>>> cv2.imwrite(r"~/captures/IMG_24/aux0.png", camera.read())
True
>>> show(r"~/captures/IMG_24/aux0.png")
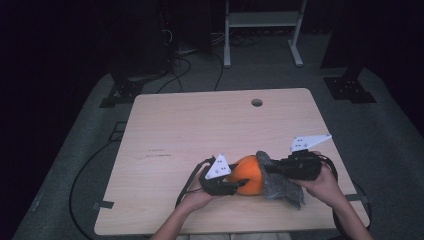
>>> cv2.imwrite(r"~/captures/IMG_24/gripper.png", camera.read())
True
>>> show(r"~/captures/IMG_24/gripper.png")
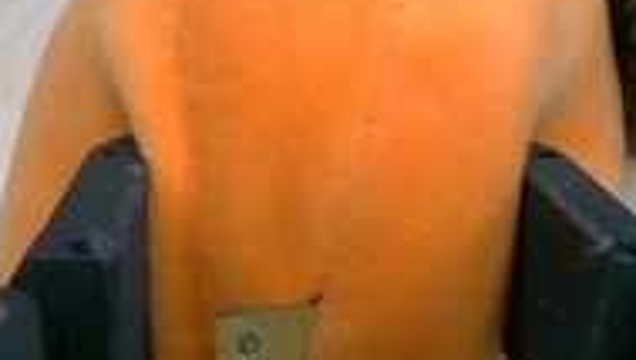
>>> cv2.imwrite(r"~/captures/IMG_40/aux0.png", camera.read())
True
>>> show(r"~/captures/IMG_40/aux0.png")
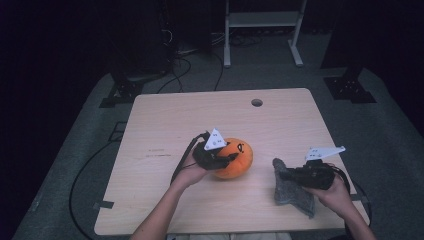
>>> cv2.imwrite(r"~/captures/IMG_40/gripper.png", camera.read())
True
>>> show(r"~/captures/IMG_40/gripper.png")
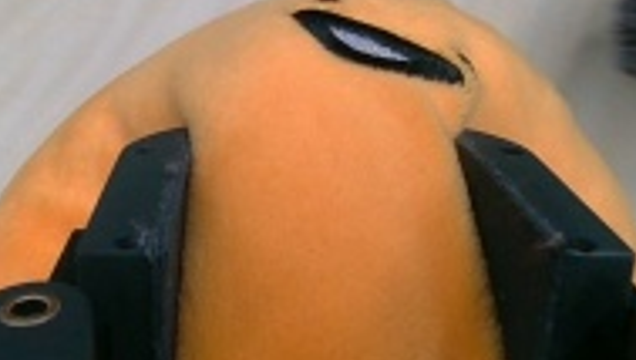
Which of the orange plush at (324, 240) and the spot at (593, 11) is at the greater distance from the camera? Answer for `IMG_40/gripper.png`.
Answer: spot at (593, 11)
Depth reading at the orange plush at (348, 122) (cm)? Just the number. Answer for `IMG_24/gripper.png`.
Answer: 8.2
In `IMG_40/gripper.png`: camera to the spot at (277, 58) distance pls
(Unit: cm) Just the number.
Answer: 11.0
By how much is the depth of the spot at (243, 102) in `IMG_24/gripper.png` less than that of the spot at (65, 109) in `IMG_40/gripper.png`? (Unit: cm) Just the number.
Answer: 19.2
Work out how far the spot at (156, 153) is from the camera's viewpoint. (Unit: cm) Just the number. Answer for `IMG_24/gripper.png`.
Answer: 8.6
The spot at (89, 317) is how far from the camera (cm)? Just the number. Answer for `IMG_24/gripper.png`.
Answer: 7.0
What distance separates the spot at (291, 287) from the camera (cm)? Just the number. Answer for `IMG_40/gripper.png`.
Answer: 8.6
